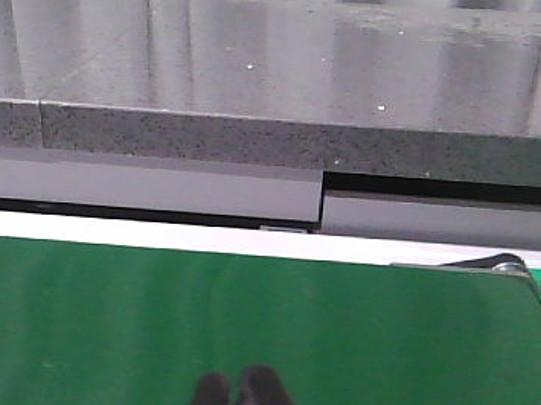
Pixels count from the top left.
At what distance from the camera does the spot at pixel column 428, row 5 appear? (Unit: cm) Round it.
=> 111
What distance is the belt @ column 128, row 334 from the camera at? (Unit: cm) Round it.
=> 34
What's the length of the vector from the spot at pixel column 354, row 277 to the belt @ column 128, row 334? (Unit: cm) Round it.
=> 13
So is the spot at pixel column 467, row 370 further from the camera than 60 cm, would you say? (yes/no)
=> No.
